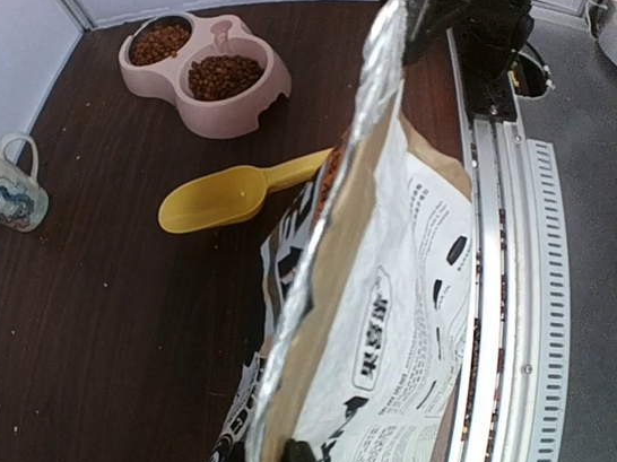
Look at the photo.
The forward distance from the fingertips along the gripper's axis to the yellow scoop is 33.8 cm.
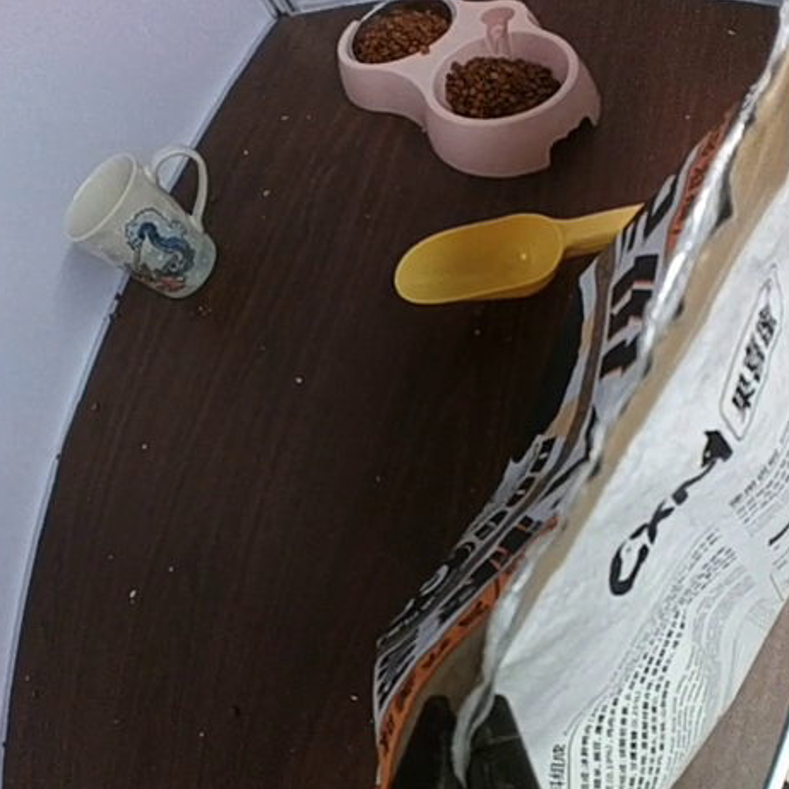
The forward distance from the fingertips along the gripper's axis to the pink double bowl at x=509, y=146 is 42.4 cm.
